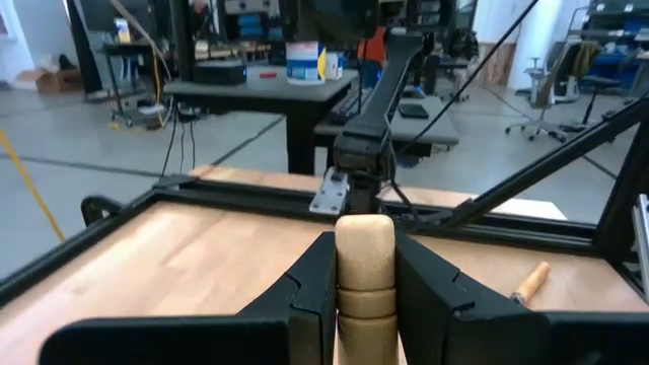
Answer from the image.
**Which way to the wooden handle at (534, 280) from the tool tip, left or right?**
right

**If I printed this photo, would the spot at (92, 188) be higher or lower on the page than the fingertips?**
higher

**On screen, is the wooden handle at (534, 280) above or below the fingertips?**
below

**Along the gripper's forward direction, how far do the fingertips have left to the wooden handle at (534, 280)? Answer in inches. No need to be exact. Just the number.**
10

